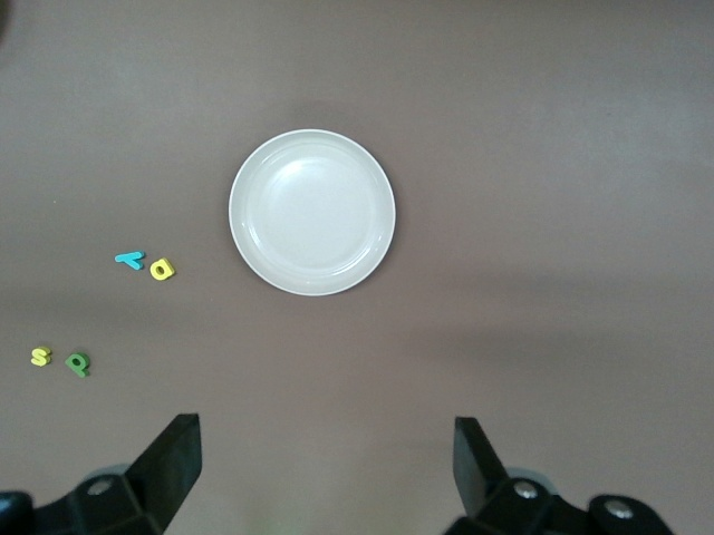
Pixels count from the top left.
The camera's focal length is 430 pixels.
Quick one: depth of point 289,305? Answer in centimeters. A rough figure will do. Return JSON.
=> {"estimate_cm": 56}
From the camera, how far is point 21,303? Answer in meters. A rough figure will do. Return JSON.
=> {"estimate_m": 0.57}
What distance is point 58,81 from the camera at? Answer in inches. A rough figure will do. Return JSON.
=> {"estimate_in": 20}
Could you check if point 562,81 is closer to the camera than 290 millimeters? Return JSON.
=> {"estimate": false}
